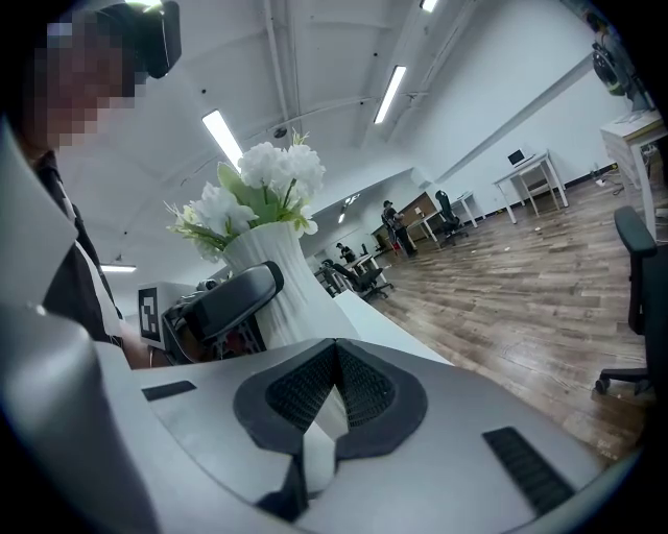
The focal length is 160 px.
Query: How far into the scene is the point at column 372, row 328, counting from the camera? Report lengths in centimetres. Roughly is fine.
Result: 36
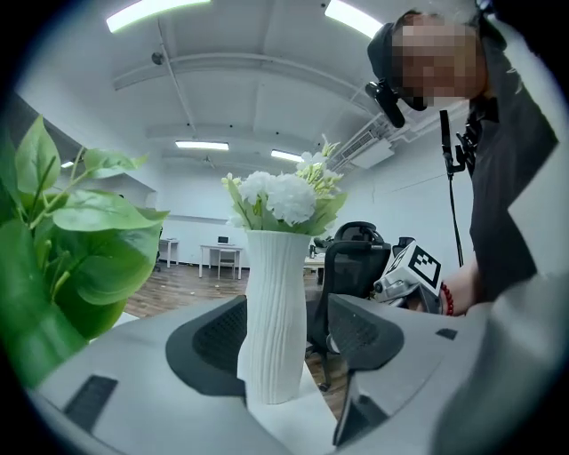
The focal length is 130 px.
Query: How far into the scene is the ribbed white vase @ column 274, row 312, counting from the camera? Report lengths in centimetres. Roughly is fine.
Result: 13
